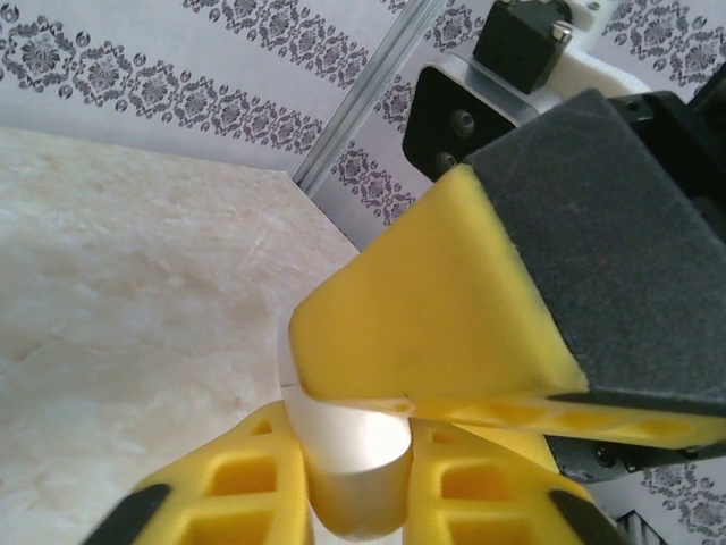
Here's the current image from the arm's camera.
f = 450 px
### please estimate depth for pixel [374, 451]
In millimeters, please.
72 mm

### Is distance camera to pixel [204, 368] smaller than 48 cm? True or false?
true

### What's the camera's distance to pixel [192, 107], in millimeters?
563 mm

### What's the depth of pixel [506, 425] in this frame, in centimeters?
6.9 cm

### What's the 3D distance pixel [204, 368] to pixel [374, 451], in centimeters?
30.3 cm

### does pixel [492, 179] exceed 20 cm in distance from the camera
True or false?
false

